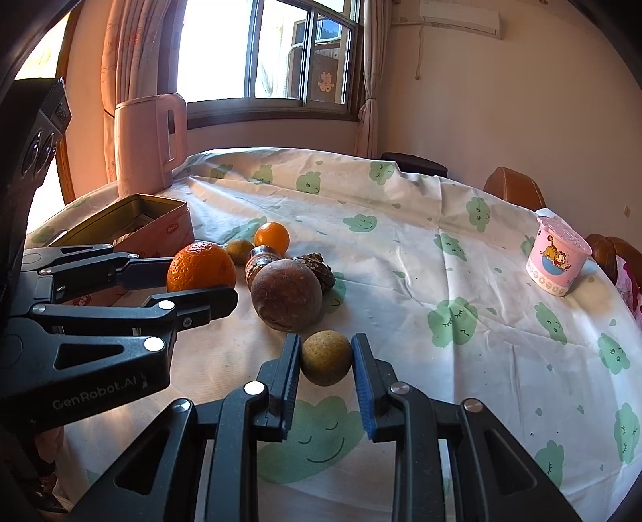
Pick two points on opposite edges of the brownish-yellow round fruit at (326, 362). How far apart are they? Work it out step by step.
Actual size ≈ 2.6 cm
Opposite edges: (326, 330), (326, 386)
Apparent size = 386 − 330 = 56 px
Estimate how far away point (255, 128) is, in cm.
128.0
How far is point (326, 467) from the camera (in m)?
0.099
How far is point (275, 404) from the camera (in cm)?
7.3
